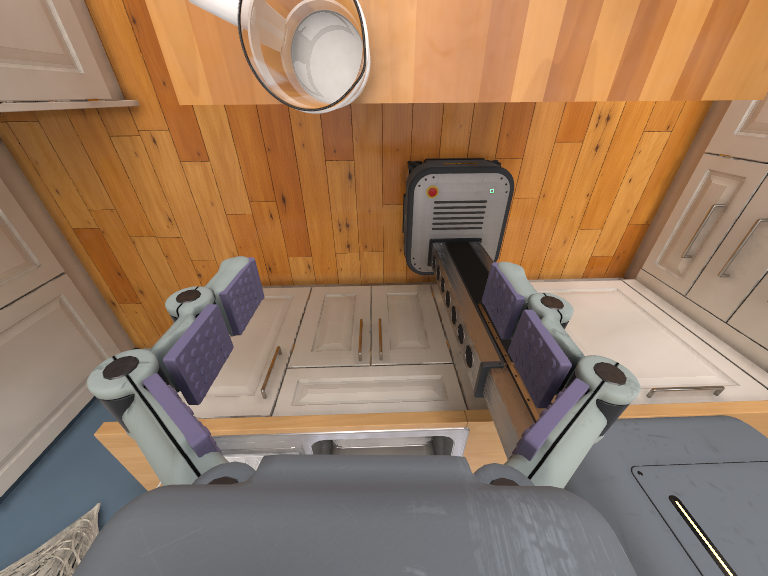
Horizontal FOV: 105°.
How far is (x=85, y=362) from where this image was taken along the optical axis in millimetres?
1497

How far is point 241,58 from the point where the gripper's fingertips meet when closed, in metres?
0.395

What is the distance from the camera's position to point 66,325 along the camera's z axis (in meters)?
1.410

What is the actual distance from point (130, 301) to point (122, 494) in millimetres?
968

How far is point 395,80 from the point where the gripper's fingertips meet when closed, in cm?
35.7

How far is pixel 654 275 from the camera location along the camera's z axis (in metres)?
1.422

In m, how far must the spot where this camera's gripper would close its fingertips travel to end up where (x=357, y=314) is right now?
1.172

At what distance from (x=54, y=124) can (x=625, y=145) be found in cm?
239.1

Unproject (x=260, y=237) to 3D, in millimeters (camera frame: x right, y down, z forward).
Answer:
(-619, -253, 1477)

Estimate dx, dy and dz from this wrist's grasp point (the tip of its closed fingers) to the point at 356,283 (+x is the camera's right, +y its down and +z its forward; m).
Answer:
(-0.149, -0.021, 1.504)

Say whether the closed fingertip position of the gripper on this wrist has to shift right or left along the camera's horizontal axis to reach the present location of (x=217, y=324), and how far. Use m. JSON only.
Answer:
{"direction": "left", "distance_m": 0.054}

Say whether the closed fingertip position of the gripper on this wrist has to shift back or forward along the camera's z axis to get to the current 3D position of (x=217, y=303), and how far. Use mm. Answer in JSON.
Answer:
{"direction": "back", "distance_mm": 29}

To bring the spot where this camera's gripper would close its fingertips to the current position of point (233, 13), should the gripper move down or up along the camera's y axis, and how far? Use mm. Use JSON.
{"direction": "up", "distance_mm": 212}

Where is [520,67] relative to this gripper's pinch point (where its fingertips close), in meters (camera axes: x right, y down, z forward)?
(0.179, -0.278, 0.237)

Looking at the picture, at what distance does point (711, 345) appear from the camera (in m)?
1.126

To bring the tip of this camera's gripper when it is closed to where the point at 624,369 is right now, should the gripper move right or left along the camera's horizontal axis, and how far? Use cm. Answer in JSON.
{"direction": "right", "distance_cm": 7.3}

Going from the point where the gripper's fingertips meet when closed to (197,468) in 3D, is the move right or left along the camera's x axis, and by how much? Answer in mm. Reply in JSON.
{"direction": "left", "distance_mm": 37}

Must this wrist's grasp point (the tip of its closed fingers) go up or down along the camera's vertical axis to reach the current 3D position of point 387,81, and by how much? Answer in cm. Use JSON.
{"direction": "up", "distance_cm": 26.2}

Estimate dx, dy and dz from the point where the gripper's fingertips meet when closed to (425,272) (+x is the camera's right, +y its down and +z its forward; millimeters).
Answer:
(192, -66, 1191)

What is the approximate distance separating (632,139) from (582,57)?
1284 millimetres
